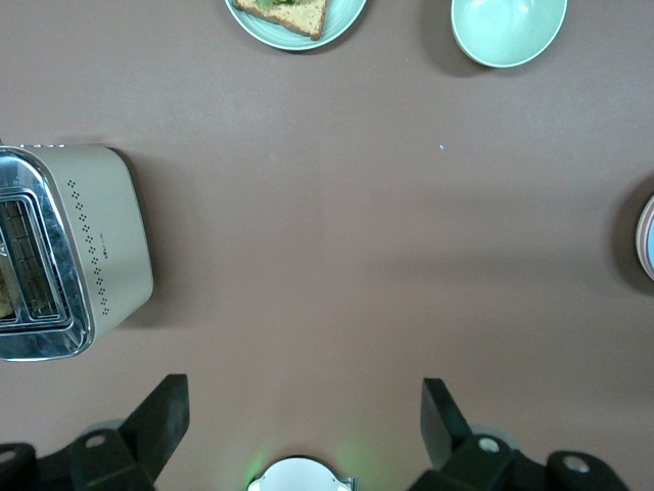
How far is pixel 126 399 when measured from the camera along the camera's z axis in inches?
27.11

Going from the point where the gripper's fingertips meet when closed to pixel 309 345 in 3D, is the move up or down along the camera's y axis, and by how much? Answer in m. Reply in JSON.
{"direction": "down", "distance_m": 0.093}

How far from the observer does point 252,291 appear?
0.628 metres

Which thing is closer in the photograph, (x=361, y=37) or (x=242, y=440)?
(x=361, y=37)

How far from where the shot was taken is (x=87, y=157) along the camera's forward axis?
501 millimetres

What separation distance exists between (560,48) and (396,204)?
0.972ft

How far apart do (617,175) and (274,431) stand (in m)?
0.676

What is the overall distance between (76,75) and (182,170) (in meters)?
0.194

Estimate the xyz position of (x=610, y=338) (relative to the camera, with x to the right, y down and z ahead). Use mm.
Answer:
(444, 140, 622)

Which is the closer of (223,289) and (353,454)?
(223,289)

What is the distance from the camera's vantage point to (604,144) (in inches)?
21.70

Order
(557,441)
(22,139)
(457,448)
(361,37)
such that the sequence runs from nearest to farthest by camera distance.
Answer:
(457,448) < (361,37) < (22,139) < (557,441)

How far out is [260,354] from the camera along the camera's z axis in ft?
2.152

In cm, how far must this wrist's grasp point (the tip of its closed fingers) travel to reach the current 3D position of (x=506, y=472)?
8.7

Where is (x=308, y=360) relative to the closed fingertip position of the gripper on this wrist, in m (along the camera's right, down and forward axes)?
(-0.026, 0.121, 0.491)

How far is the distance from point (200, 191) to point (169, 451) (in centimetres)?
50.3

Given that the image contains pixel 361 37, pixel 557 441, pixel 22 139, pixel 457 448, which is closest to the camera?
pixel 457 448

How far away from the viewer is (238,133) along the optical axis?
56.9 centimetres

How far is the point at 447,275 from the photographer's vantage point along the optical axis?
0.608 meters

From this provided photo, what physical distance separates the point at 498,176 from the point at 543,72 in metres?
0.147

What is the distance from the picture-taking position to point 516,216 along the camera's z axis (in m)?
0.581

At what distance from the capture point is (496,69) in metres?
0.534

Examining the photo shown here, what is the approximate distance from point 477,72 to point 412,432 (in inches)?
22.76

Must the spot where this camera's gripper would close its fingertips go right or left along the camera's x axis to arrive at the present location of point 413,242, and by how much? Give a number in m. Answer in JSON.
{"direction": "right", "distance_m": 0.136}

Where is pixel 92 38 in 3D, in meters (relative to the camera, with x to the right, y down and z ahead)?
(-0.330, -0.293, 0.545)

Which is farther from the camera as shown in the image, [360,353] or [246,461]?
[246,461]

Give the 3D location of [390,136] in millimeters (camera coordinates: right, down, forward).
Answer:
(86, -161, 561)
